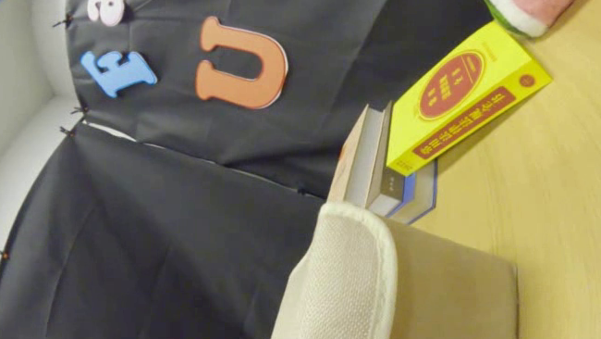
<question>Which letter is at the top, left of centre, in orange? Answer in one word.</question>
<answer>U</answer>
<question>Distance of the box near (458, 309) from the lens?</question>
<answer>Around 13.0 centimetres.</answer>
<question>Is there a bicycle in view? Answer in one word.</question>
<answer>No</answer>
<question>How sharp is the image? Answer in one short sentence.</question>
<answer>The image is somewhat soft and lacks fine detail.</answer>
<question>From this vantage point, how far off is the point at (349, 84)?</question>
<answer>Around 74.4 centimetres.</answer>
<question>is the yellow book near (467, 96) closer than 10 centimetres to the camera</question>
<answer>No.</answer>
